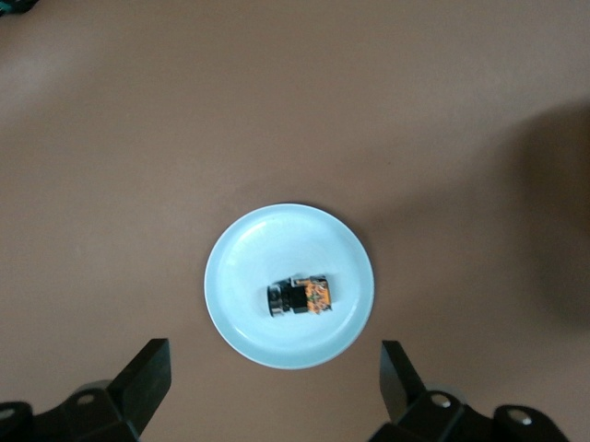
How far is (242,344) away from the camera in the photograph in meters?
0.406

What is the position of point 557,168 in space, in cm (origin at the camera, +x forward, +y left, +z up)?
(39.0, -28.5, 6.3)

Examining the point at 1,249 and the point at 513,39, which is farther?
the point at 1,249

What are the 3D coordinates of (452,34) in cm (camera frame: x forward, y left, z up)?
(37.8, -16.4, 20.3)

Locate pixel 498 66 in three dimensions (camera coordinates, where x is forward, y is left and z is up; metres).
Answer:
(0.380, -0.215, 0.170)

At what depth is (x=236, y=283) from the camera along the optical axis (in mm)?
403

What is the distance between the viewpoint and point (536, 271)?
1.319 feet

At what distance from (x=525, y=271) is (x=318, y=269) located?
0.235 m

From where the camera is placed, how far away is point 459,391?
0.419m

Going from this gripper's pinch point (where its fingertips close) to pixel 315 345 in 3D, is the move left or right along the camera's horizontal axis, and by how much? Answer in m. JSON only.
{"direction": "right", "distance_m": 0.031}

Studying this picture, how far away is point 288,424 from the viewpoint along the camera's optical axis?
42.9 centimetres

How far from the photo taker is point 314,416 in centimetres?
42.7

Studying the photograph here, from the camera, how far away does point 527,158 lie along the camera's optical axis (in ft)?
1.277

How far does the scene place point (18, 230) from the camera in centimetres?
41.1

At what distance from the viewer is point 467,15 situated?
1.231ft

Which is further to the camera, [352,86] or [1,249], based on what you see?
[1,249]

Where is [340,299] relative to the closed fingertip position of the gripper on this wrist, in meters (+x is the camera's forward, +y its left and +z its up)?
(0.238, -0.058, -0.022)

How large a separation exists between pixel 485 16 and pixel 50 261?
0.556 m

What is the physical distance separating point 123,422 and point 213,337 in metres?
0.347

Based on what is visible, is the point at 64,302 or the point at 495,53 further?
the point at 64,302

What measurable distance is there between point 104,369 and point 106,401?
38.8cm

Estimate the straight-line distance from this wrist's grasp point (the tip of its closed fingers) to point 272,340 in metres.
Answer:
0.257

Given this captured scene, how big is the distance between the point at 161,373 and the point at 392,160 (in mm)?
324

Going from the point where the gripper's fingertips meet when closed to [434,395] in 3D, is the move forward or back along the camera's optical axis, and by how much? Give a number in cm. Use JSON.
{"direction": "back", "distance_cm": 5.7}

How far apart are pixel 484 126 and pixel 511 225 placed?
0.114 meters
